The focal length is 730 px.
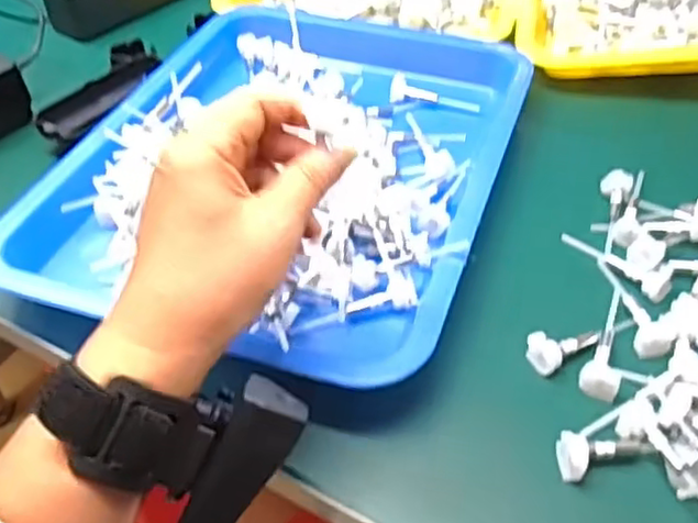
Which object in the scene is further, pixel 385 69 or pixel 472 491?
pixel 385 69

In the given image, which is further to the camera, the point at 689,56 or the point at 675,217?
the point at 689,56

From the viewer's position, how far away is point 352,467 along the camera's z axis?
33.7 centimetres

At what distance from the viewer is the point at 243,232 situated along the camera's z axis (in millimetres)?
282

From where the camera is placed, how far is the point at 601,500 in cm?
32.4

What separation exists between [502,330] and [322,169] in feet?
0.472

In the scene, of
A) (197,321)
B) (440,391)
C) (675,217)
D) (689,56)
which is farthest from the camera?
(689,56)

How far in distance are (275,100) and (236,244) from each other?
77 mm

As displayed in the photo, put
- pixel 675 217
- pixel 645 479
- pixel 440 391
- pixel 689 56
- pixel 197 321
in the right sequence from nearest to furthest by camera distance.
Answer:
pixel 197 321
pixel 645 479
pixel 440 391
pixel 675 217
pixel 689 56

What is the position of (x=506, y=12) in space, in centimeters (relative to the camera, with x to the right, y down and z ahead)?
(13.2, -20.9, 59.3)

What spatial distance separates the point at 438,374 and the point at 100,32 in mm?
474

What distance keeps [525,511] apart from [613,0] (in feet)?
1.398

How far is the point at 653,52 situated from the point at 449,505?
38.6cm

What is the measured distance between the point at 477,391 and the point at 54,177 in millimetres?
284

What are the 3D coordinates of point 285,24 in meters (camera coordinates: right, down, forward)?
(-0.052, -0.193, 0.582)

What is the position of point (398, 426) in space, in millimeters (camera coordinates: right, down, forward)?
(24, 78, 353)

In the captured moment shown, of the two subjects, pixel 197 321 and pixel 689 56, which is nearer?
pixel 197 321

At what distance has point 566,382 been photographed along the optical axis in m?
0.365

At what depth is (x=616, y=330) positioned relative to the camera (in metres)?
0.379

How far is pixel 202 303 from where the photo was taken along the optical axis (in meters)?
0.273

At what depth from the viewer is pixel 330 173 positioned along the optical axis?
0.319 meters

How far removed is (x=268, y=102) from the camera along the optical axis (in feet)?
1.042

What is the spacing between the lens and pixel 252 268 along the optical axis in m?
0.282
